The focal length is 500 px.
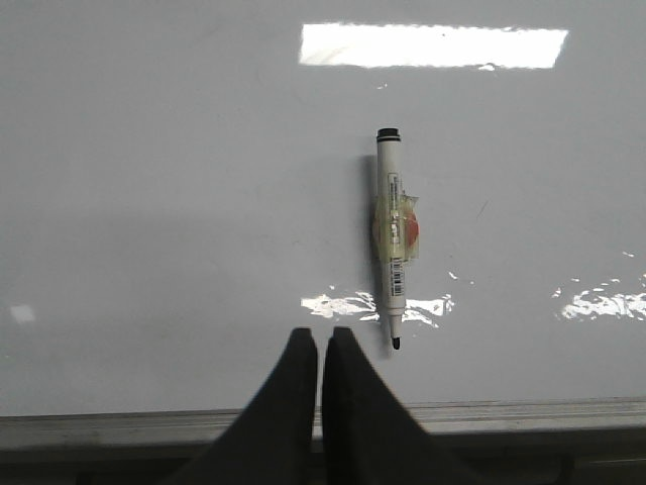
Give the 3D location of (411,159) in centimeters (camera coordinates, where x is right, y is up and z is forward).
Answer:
(5.9, 4.3, 33.6)

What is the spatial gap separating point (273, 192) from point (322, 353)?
22.9 cm

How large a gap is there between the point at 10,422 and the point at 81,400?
3.8 centimetres

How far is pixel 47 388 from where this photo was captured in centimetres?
29.8

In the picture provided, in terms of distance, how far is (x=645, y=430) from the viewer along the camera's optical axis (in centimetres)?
33.7

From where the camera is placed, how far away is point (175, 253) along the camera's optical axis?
12.33 inches

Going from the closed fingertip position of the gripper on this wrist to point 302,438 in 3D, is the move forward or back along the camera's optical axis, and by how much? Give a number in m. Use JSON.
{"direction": "back", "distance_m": 0.044}

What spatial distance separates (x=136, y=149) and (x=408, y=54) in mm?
192

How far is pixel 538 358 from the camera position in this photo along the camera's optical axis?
33.3 cm

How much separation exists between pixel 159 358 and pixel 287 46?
216 millimetres

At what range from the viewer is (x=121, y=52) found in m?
0.322

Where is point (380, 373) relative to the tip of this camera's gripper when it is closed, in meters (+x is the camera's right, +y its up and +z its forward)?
(0.037, -0.064, 0.204)

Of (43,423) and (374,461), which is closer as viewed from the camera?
(374,461)

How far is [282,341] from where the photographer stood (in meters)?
0.315

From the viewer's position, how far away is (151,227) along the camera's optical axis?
31.3 centimetres

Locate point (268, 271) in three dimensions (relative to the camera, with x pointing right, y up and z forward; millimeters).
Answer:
(-35, -31, 319)

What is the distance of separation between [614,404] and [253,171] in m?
0.286

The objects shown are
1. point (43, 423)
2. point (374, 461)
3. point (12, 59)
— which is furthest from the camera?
point (12, 59)

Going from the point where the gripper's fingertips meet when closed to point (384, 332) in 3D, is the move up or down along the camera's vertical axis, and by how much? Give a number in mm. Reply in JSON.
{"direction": "down", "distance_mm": 39}

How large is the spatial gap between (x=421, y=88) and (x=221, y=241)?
0.170m

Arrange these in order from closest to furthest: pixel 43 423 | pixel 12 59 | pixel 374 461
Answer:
1. pixel 374 461
2. pixel 43 423
3. pixel 12 59

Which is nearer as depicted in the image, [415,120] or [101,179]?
[101,179]

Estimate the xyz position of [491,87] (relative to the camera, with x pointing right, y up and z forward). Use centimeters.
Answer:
(11.6, 9.3, 34.7)

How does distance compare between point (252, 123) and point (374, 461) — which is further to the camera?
point (252, 123)

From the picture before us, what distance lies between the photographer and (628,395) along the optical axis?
1.111 feet

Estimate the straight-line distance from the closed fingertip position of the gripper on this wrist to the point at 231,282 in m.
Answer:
0.207

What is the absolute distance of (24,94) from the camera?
1.026 feet
